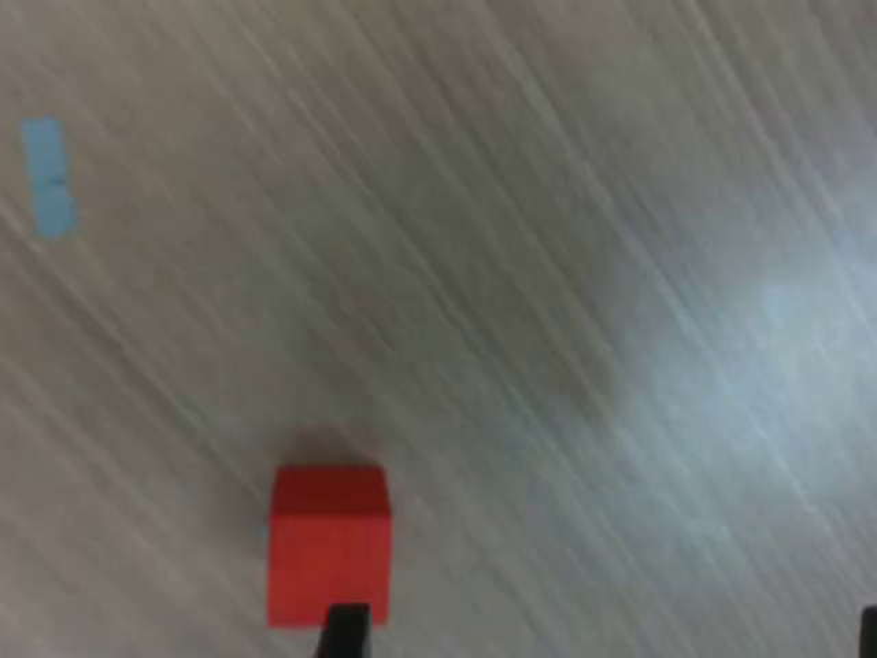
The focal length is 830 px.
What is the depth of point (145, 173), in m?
0.17
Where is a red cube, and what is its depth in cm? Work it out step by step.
Location: (330, 547)
Edge pixels: (269, 546), (391, 546)
Apparent span = 391 − 269 = 122 px
Real span ≈ 2.5 cm
Distance = focal length × real span ÷ apparent span = 830 × 2.5 ÷ 122 = 17.0 cm
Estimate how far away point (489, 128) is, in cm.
18.0
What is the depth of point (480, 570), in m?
0.20
